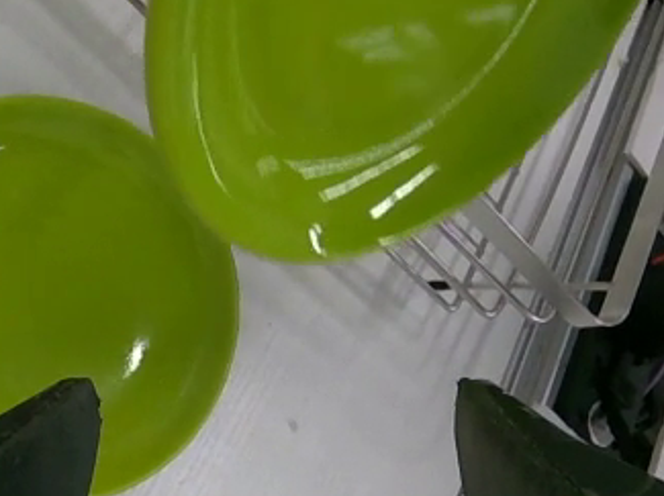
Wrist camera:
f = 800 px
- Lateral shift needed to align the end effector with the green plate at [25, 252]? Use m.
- left: 0.096 metres
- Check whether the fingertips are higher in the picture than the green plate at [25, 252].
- no
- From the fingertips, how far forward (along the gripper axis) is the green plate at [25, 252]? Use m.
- approximately 0.122 metres
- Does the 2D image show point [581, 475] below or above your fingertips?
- below
